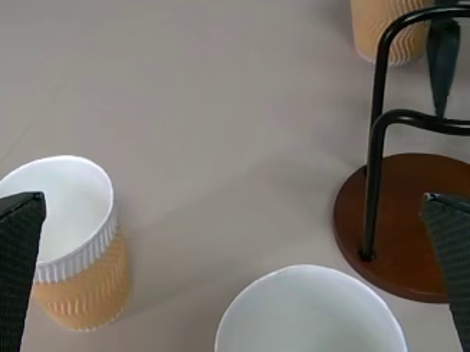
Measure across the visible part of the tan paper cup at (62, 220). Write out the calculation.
Real size: about 10.4 cm
Edges: (35, 161), (110, 321)
Size in pixels = sqrt((110 - 35)^2 + (321 - 161)^2) = 177 px
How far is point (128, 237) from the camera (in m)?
0.383
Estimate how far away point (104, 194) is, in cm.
29.9
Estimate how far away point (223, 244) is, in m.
0.365
